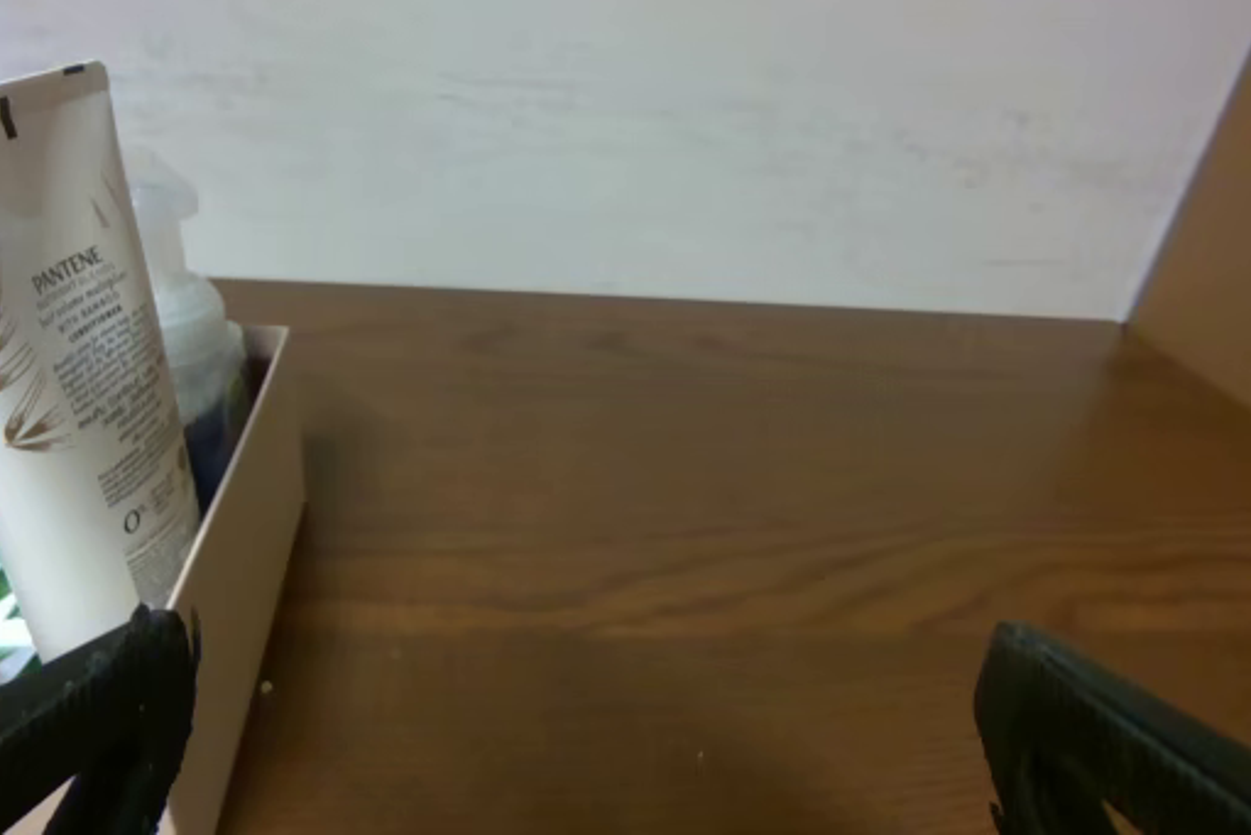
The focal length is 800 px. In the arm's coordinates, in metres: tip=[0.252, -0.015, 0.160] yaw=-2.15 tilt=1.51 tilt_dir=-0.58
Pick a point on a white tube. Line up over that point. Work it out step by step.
White tube: pixel (40, 370)
Where the gripper would land: below the picture
Offset right in the picture ≈ -0.119 m
Offset up in the picture ≈ 0.087 m
Picture right, in the arm's axes = (cos(yaw), sin(yaw)) = (cos(-2.15), sin(-2.15)) = (-0.547, -0.837)
Picture up, in the arm's axes = (-sin(yaw), cos(yaw)) = (0.837, -0.547)
Move = offset right × picture right + offset up × picture up = -0.119 × (-0.547, -0.837) + 0.087 × (0.837, -0.547) = (0.138, 0.052) m
Goal = tip + move = (0.252, -0.015) + (0.138, 0.052) = (0.390, 0.037) m
Distance to move = √(0.138² + 0.052²) = 0.147 m
Lined up already (within 0.02 m)? 0.147 ≥ 0.02, so no
